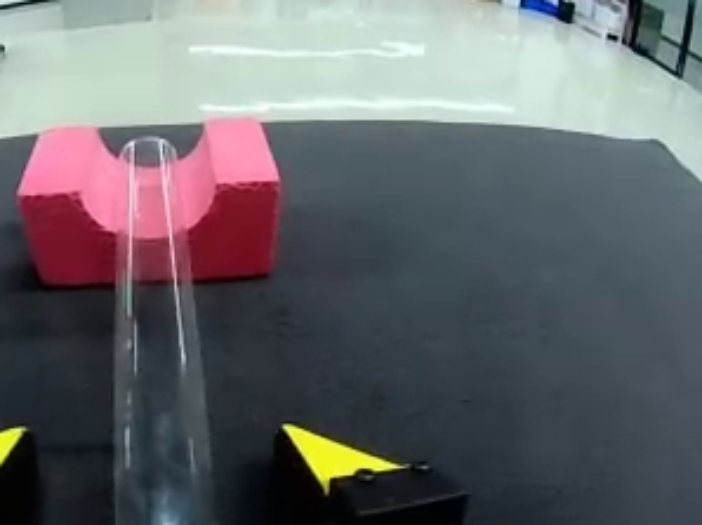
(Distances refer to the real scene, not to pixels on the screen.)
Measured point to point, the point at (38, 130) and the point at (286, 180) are 204.1 cm apart.
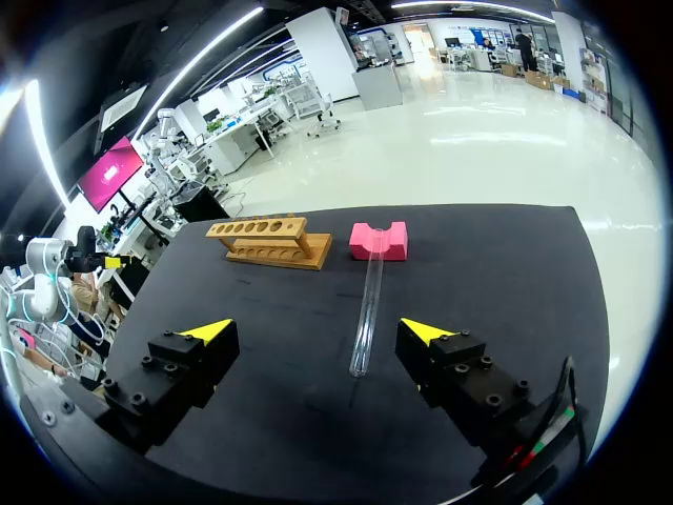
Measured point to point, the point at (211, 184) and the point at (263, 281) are 381.0 cm apart.
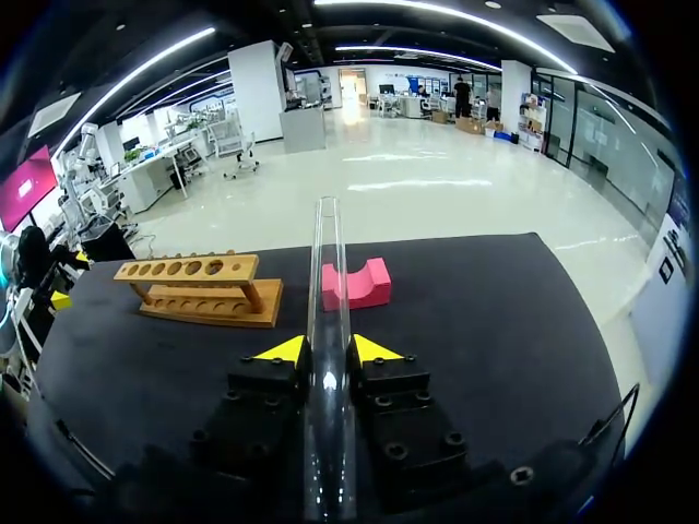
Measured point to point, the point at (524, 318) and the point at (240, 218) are 217.2 cm apart.
